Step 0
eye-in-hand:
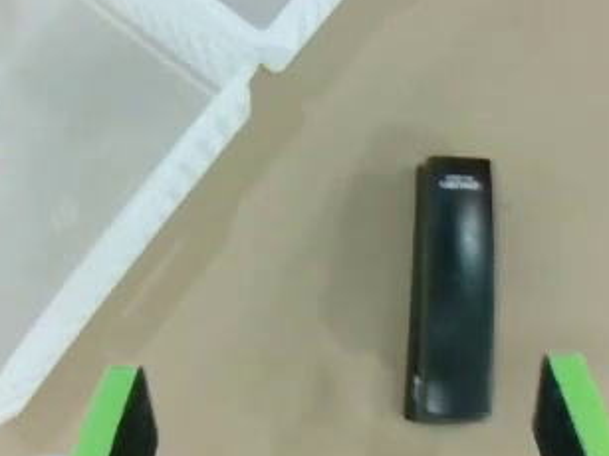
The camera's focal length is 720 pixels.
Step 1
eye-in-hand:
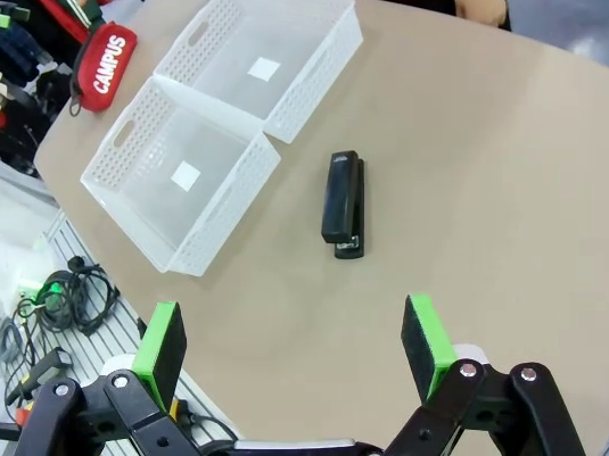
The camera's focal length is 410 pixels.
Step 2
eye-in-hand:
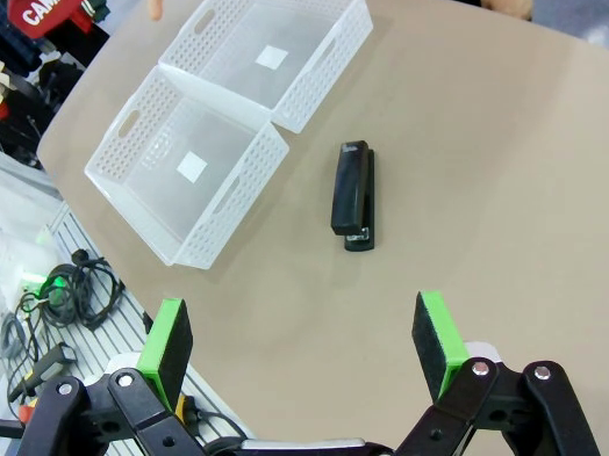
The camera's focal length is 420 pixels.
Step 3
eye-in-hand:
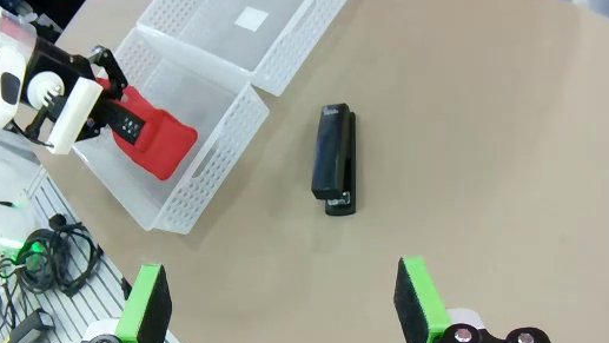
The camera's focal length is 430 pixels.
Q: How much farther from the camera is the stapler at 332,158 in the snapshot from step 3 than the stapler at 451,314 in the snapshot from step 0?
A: 14.5 cm
